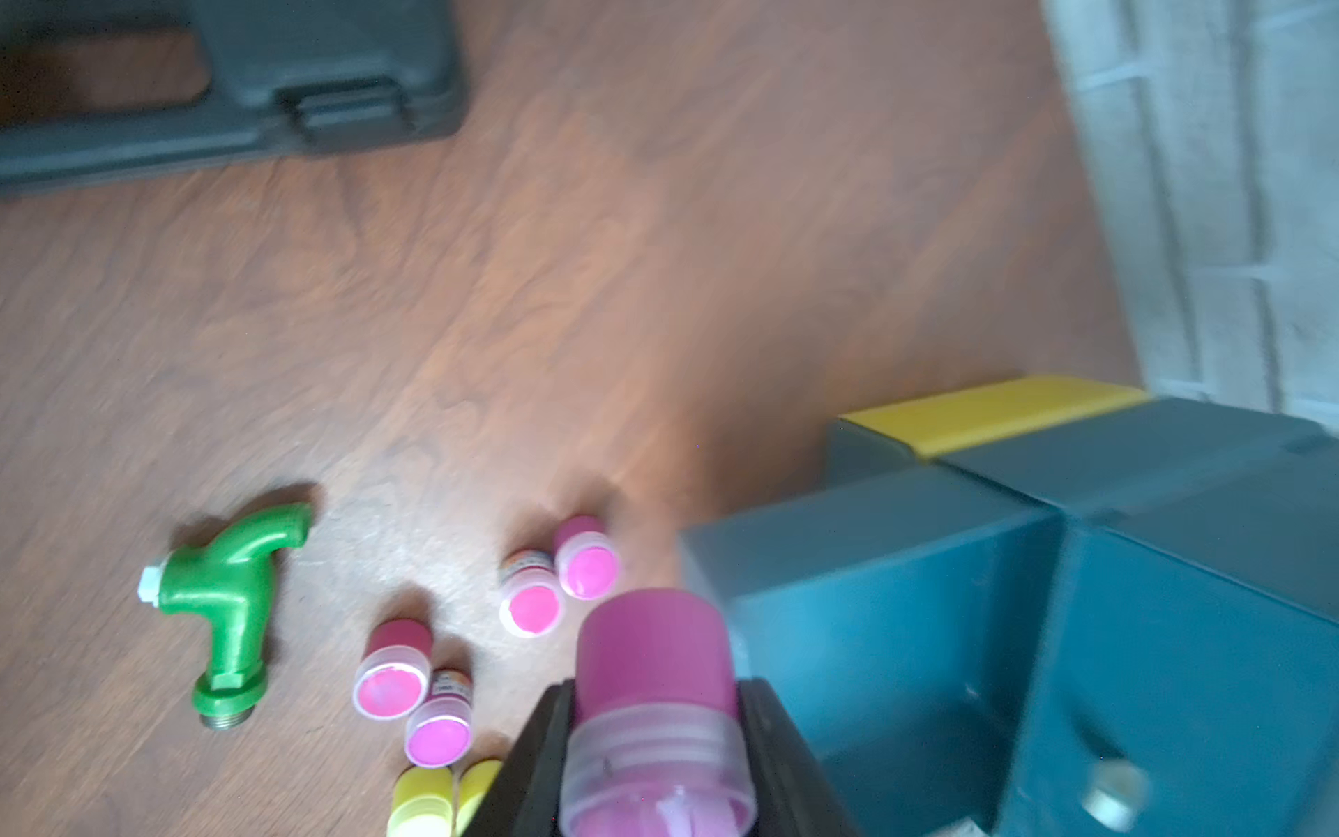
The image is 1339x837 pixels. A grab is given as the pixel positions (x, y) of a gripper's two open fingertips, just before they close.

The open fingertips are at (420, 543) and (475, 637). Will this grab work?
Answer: No

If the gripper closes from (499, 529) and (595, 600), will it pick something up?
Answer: Yes

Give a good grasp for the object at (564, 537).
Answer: [[512, 528], [568, 611]]

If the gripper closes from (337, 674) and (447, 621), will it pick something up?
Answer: Yes

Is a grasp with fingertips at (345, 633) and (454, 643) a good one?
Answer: Yes

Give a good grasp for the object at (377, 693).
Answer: [[340, 651], [451, 654]]

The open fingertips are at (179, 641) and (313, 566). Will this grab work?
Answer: Yes

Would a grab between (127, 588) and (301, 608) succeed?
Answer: Yes

